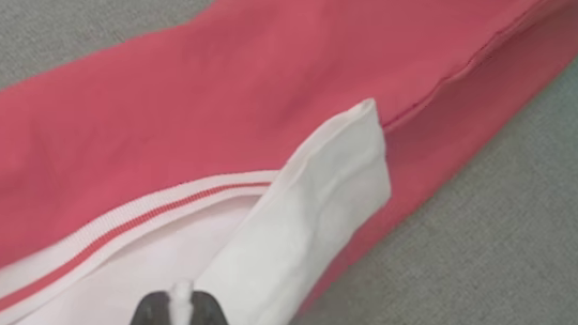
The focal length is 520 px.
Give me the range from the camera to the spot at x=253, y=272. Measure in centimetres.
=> Approx. 11.8 centimetres
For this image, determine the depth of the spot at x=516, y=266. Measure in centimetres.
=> Approx. 26.1 centimetres
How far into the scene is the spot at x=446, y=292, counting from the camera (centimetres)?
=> Approx. 23.5 centimetres
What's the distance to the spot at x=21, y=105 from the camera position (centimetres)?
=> Approx. 17.8 centimetres
